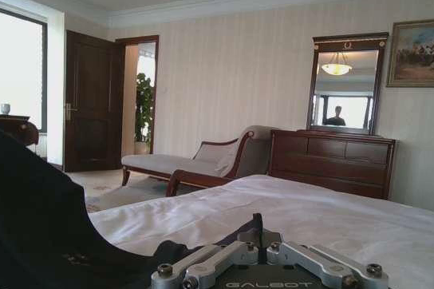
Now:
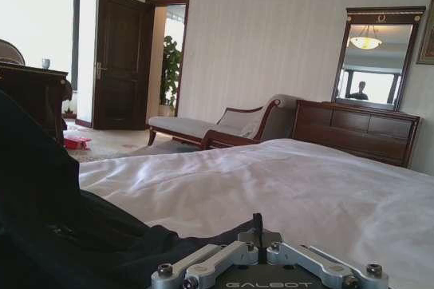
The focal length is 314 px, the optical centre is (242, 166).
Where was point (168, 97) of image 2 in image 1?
[144, 134]
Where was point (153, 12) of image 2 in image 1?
[124, 51]
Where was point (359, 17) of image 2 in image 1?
[326, 45]
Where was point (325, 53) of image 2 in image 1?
[296, 81]
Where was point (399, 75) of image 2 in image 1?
[372, 99]
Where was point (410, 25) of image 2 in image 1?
[376, 51]
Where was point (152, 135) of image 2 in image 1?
[126, 175]
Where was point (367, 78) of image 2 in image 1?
[342, 103]
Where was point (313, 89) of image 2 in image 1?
[287, 118]
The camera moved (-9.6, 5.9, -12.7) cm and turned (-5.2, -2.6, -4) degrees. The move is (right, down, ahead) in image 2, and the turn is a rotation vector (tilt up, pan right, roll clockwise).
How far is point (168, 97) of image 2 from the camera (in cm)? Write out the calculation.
In image 1: (144, 134)
Lens distortion: small
Without the rotation = (144, 134) rotated by (5.2, 2.6, 4) degrees = (162, 99)
Parallax in x = 162 - 168 = -6 px, too small to triangulate
Estimated depth: about 554.6 cm
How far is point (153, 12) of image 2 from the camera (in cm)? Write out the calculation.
In image 1: (124, 51)
Lens distortion: small
Without the rotation = (124, 51) rotated by (5.2, 2.6, 4) degrees = (145, 12)
Parallax in x = 145 - 153 = -8 px, too small to triangulate
Estimated depth: about 487.1 cm
